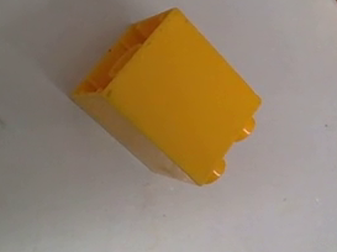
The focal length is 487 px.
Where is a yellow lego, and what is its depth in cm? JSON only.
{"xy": [167, 96], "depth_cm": 12.7}
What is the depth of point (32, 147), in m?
0.14
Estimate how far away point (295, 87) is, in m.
0.19
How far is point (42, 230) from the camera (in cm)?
14.4
